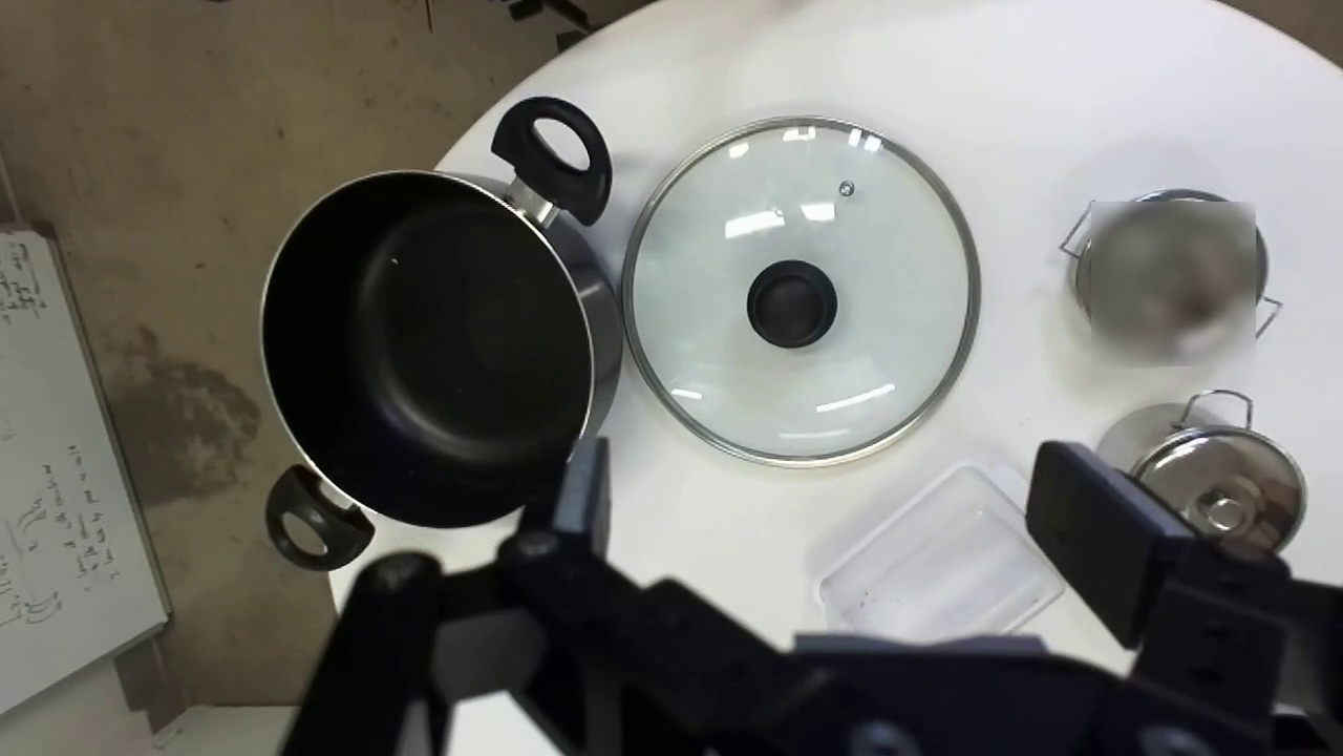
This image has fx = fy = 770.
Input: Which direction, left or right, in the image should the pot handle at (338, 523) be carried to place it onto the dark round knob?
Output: Right
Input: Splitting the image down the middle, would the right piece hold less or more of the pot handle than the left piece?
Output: Less
